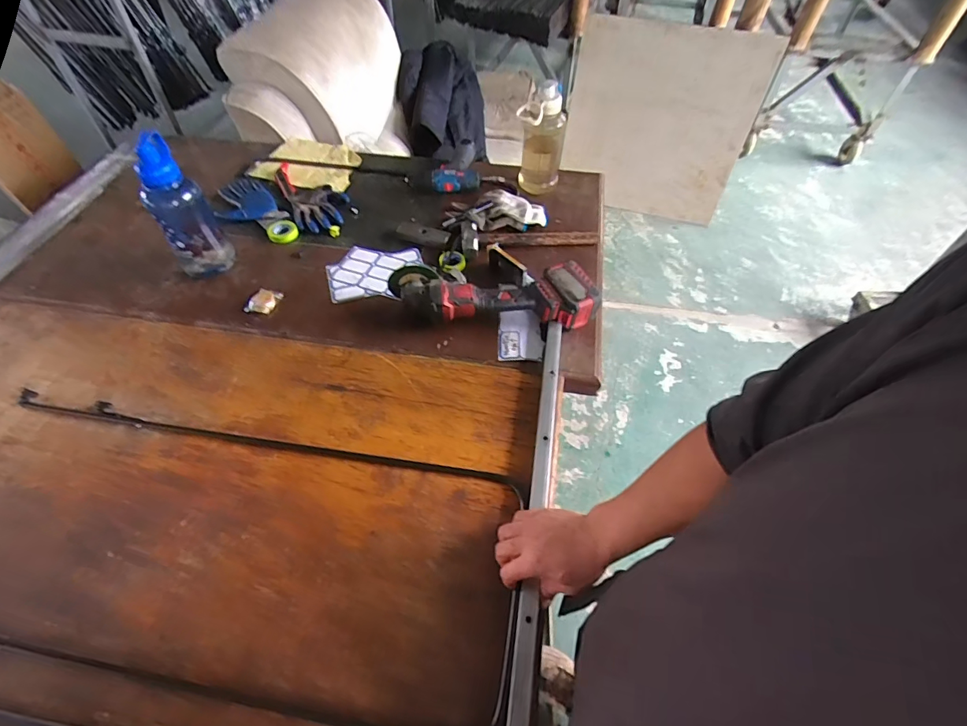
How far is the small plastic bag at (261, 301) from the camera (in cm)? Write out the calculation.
Endpoints: (243, 310), (283, 296)
True span ≈ 8.8 cm
Apparent span = √((283 − 243)² + (310 − 296)²) = 42 px
Focal length ≈ 460 px
Distance = focal length × true span / apparent span = 460 × 8.8 / 42 = 96.4 cm
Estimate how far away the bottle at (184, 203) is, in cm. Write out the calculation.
Endpoints: (139, 134), (223, 271)
True span ≈ 32.4 cm
Apparent span = √((223 − 139)² + (271 − 134)²) = 161 px
Distance = focal length × true span / apparent span = 460 × 32.4 / 161 = 92.6 cm
